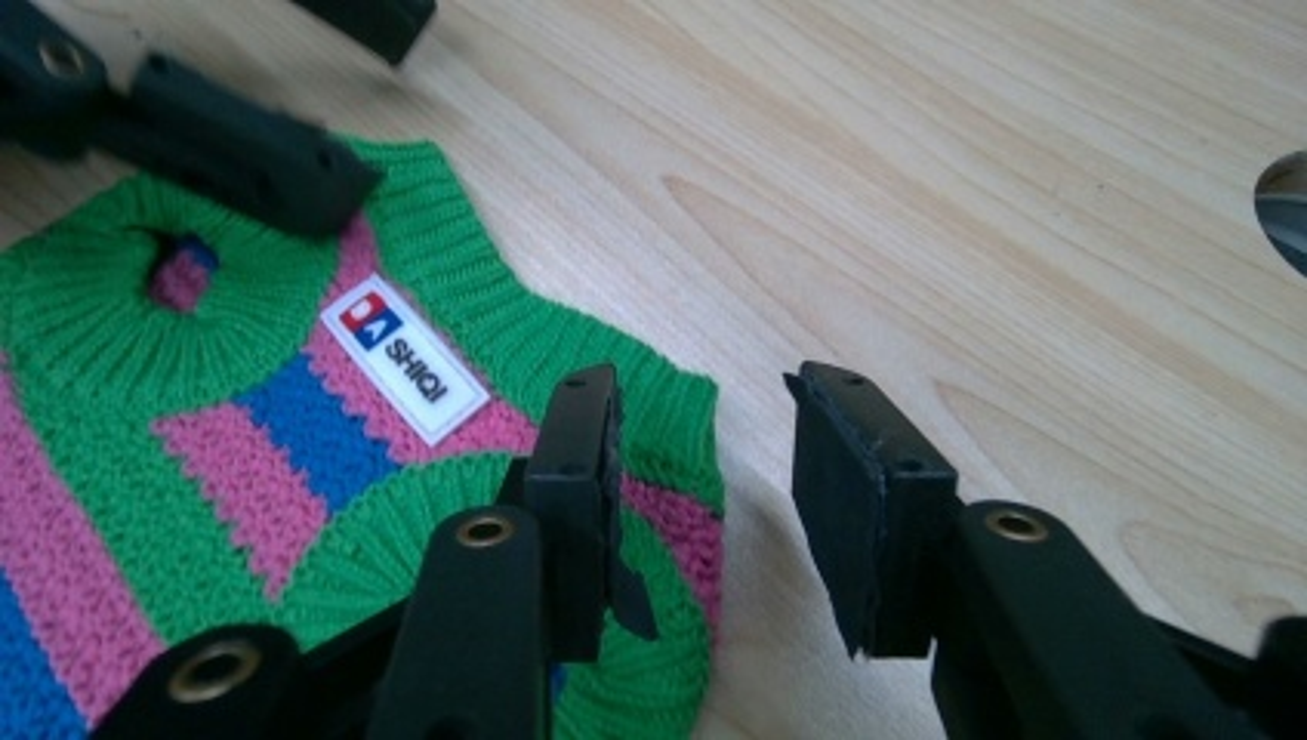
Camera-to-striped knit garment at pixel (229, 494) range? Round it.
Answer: 12 centimetres
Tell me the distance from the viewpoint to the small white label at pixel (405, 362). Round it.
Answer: 13 centimetres
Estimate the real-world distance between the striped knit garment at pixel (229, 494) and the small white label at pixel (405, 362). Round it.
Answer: 4 centimetres
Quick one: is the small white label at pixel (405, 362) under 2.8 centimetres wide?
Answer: yes
